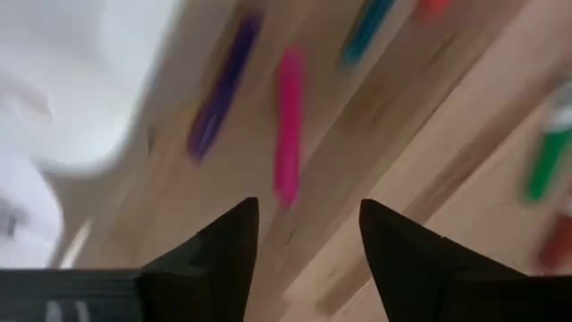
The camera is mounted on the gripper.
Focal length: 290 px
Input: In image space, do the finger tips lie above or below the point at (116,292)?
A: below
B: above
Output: B
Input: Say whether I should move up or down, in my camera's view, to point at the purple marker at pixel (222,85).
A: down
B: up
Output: B
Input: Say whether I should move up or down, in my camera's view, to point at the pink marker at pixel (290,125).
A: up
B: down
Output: A
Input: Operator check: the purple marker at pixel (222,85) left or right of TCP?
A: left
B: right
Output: A
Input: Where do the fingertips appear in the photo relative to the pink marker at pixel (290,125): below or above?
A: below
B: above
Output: A
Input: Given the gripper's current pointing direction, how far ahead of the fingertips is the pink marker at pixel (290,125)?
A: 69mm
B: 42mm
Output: A
